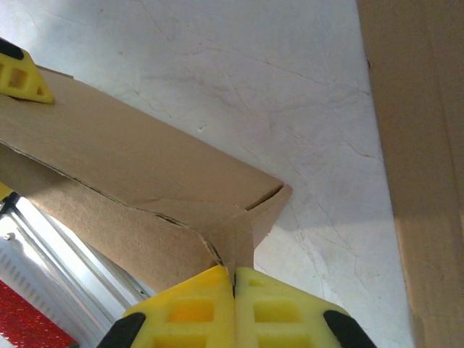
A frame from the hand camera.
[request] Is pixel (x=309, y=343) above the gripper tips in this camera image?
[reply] No.
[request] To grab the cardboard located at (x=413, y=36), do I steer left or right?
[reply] Right!
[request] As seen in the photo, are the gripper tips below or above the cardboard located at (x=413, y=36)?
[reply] The gripper tips appear below the cardboard located at (x=413, y=36) in the photo.
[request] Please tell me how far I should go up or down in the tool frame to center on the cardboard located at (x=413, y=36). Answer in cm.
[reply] Move the gripper 7.2 centimetres up.
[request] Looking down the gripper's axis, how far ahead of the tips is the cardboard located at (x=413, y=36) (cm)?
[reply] Around 19.5 centimetres to go.
